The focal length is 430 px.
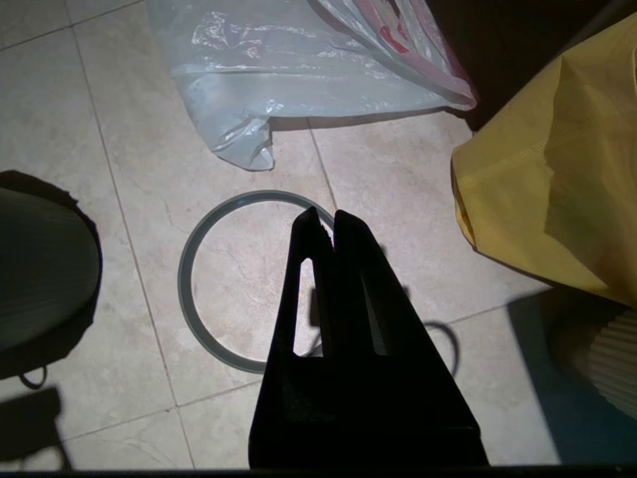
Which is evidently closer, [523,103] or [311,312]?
[523,103]

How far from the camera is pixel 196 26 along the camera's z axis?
0.574 meters

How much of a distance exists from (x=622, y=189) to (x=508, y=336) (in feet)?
1.021

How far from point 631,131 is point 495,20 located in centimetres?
41.8

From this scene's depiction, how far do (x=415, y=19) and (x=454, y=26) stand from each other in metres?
0.132

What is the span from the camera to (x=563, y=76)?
0.342 metres

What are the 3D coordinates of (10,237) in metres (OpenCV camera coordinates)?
(-0.322, -0.002, 0.427)

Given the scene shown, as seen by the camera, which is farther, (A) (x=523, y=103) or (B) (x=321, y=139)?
(B) (x=321, y=139)

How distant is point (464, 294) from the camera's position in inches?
23.87

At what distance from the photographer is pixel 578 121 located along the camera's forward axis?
14.24 inches

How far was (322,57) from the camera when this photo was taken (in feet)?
1.894

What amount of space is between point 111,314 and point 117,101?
0.320m

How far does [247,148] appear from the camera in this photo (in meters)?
0.588

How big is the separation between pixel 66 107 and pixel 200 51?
24.0 centimetres

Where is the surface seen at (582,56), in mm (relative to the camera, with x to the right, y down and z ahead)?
(191, -132, 316)

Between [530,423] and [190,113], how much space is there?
63.4 cm

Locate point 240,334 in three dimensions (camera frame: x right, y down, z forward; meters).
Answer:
(-0.113, 0.137, 0.607)

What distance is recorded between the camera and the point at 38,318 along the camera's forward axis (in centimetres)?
49.6

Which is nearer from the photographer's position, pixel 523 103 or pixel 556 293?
pixel 523 103

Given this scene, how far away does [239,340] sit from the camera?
23.87 inches

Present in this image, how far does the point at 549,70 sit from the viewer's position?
1.185 ft
